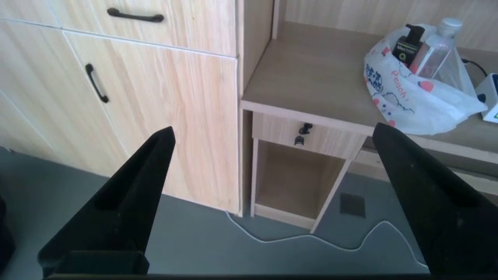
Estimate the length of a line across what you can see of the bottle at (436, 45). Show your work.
Physical size: about 5.1 cm
Edges: (426, 39), (448, 54)
Size in the image = sqrt((448 - 426)^2 + (54 - 39)^2) = 27 px
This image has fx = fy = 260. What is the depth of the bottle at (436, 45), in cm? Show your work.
Distance = focal length * physical size / size in the image = 260 * 5.1 / 27 = 49.1 cm
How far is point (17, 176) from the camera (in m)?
1.198
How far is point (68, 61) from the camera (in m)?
0.655
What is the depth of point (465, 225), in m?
0.073
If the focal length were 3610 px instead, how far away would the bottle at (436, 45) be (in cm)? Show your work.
Distance = focal length * physical size / size in the image = 3610 * 5.1 / 27 = 681.9 cm
